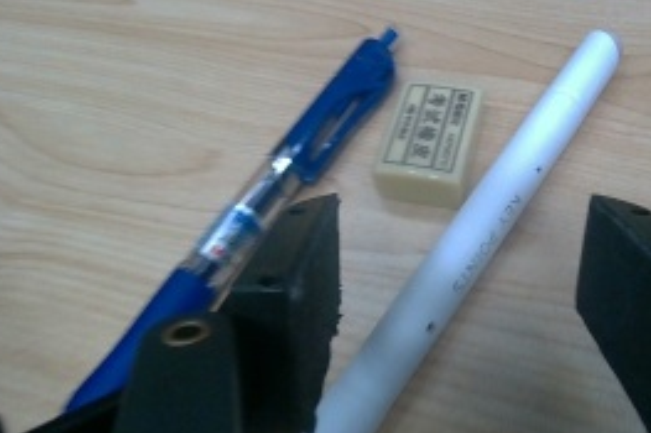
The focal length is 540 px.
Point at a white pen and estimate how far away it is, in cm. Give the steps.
Position in the image: (491, 226)
Endpoints: (421, 264), (467, 294)
Size in pixels = sqrt((467 - 421)^2 + (294 - 264)^2) = 55 px
Real size: about 1.2 cm
Distance = focal length * real size / size in pixels = 540 * 1.2 / 55 = 11.8 cm
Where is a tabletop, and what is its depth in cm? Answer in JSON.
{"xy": [70, 68], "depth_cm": 18.8}
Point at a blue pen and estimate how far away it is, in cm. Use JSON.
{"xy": [293, 171], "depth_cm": 14.3}
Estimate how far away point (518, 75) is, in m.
0.161
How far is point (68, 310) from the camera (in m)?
0.137
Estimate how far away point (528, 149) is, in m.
0.135
